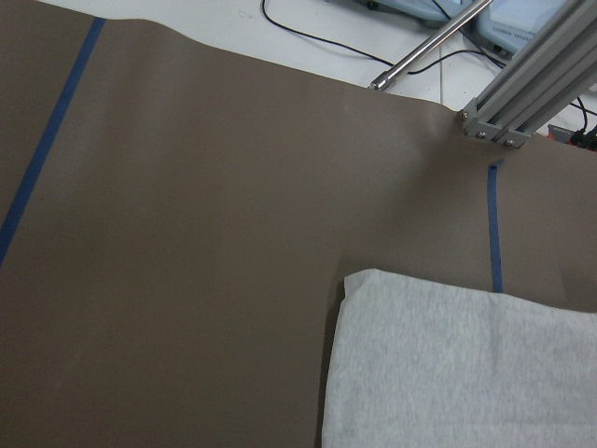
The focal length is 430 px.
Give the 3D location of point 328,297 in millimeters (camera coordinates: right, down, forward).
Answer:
(24, 56, 342)

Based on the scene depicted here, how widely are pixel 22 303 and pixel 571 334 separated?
16.49 inches

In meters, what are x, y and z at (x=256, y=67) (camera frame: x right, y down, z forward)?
(-0.040, -0.151, 0.413)

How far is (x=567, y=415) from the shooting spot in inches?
13.48

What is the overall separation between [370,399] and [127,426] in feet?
0.55

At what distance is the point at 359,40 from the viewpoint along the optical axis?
60.4cm

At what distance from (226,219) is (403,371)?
0.591ft

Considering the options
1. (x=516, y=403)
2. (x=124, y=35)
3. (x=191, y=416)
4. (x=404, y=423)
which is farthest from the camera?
(x=124, y=35)

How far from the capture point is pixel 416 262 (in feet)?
1.22

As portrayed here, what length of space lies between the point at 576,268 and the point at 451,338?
0.525ft

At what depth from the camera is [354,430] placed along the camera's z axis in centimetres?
30.6

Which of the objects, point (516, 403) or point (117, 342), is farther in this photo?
point (516, 403)

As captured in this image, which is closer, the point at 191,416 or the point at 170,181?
the point at 191,416

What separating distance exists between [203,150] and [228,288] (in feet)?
0.40

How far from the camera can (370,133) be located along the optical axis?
16.28 inches

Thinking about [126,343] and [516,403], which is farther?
[516,403]

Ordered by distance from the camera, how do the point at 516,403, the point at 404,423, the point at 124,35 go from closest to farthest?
1. the point at 404,423
2. the point at 516,403
3. the point at 124,35

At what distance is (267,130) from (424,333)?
21.8 cm

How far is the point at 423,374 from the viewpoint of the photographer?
1.090 ft

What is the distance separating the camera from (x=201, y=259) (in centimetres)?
33.1

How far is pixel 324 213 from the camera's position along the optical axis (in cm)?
37.0

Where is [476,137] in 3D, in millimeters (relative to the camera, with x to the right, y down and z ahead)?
(179, -90, 439)

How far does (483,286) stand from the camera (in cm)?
37.7
